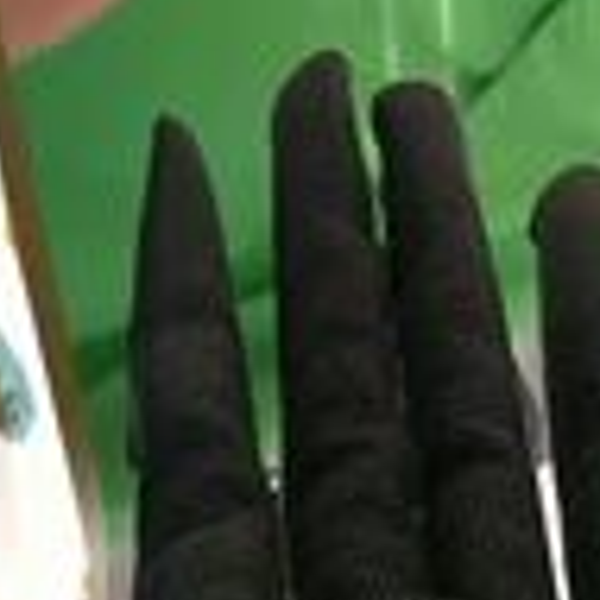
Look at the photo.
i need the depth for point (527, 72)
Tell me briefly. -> The estimated depth of point (527, 72) from the camera is 1.29 metres.
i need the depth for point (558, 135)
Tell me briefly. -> The estimated depth of point (558, 135) from the camera is 1.32 metres.
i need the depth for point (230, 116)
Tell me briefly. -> The estimated depth of point (230, 116) from the camera is 1.30 metres.
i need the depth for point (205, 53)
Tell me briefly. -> The estimated depth of point (205, 53) from the camera is 1.27 metres.
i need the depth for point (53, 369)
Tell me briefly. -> The estimated depth of point (53, 369) from the camera is 0.49 metres.
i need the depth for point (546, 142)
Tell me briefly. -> The estimated depth of point (546, 142) from the camera is 1.32 metres.
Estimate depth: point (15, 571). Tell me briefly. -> Measured from the camera, point (15, 571) is 0.39 metres away.
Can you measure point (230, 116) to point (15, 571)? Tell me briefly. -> The straight-line distance between point (230, 116) and point (15, 571) is 0.94 metres.
